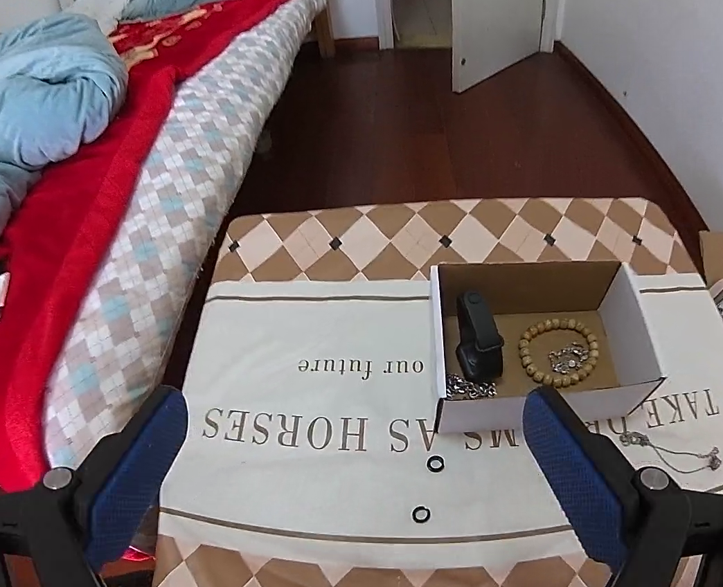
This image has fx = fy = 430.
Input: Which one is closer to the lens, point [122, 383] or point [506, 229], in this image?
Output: point [122, 383]
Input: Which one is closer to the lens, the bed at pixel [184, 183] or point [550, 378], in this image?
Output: point [550, 378]
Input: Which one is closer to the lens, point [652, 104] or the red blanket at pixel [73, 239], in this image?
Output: red blanket at pixel [73, 239]
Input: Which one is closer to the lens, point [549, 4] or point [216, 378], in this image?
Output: point [216, 378]
